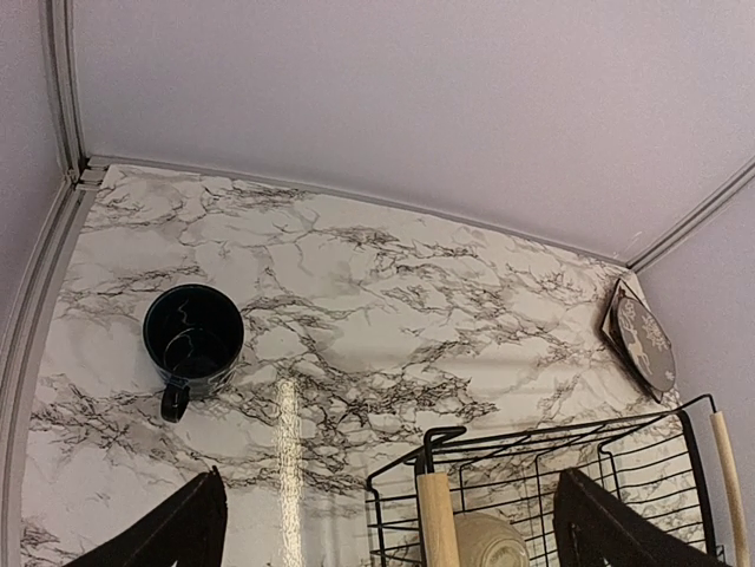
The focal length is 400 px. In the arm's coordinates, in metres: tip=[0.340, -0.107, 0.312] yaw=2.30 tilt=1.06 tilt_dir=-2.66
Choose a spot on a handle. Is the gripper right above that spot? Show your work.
Handle: at (437, 510)
Where the gripper would land: (260, 510)
Error right in the picture ≈ 0.078 m
Error up in the picture ≈ 0.000 m
Picture right, in the arm's axes = (cos(yaw), sin(yaw)) = (cos(2.30), sin(2.30)) = (-0.666, 0.746)
Picture up, in the arm's axes = (-sin(yaw), cos(yaw)) = (-0.746, -0.666)
Move = error right × picture right + error up × picture up = 0.078 × (-0.666, 0.746) + 0.000 × (-0.746, -0.666) = (-0.052, 0.058) m
New position = tip + move = (0.340, -0.107) + (-0.052, 0.058) = (0.288, -0.049) m
Length of the move = √((-0.052)² + 0.058²) = 0.078 m
Lined up (within 0.02 m)? 0.078 ≥ 0.02, so no
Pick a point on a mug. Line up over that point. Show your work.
Mug: at (192, 330)
Where the gripper would land: (260, 510)
Error right in the picture ≈ -0.091 m
Error up in the picture ≈ 0.159 m
Picture right, in the arm's axes = (cos(yaw), sin(yaw)) = (cos(2.30), sin(2.30)) = (-0.666, 0.746)
Picture up, in the arm's axes = (-sin(yaw), cos(yaw)) = (-0.746, -0.666)
Move = error right × picture right + error up × picture up = -0.091 × (-0.666, 0.746) + 0.159 × (-0.746, -0.666) = (-0.058, -0.174) m
New position = tip + move = (0.340, -0.107) + (-0.058, -0.174) = (0.282, -0.281) m
Length of the move = √((-0.058)² + (-0.174)²) = 0.183 m
Lined up to begin with (within 0.02 m)? 0.183 ≥ 0.02, so no
